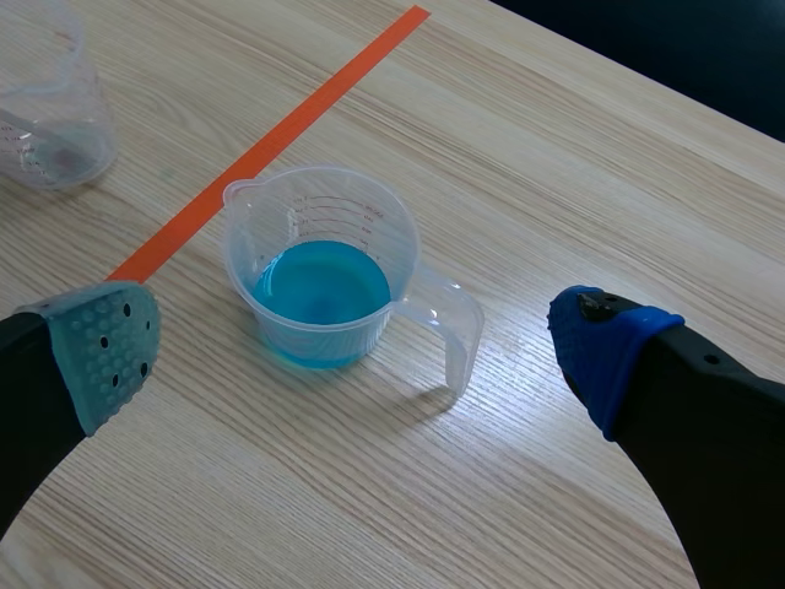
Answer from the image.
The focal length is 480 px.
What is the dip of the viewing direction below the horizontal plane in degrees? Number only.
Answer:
61
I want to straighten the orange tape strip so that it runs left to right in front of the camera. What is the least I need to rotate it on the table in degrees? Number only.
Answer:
58
